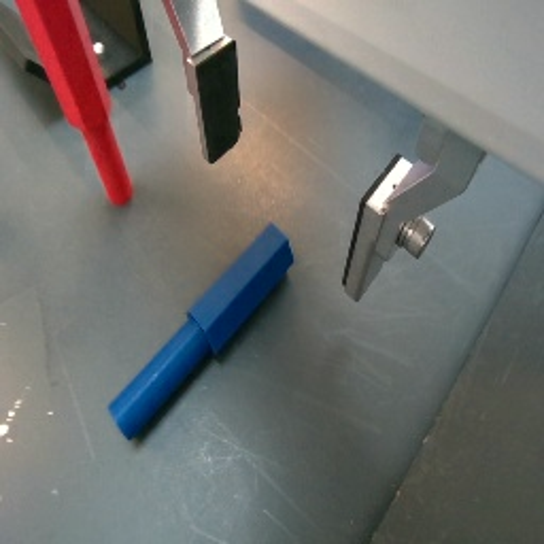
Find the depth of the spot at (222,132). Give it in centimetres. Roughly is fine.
17 cm
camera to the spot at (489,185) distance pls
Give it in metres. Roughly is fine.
0.21 m
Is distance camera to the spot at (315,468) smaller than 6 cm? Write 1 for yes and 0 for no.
0
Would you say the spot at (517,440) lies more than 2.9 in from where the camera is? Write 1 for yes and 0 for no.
1
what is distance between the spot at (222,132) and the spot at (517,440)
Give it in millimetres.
158 mm
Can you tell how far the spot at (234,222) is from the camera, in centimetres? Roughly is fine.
20 cm
